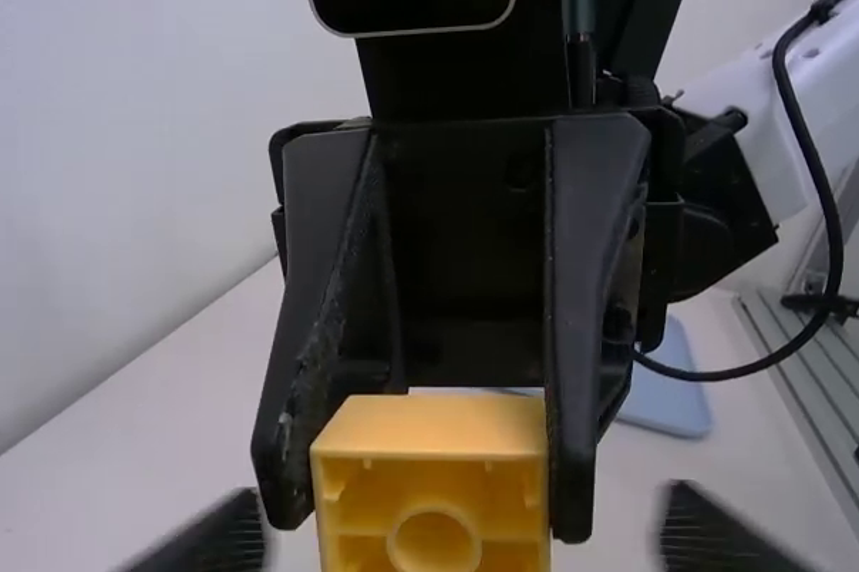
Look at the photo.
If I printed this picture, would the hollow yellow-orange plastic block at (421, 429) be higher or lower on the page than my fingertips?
higher
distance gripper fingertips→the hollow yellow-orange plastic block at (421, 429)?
26 mm
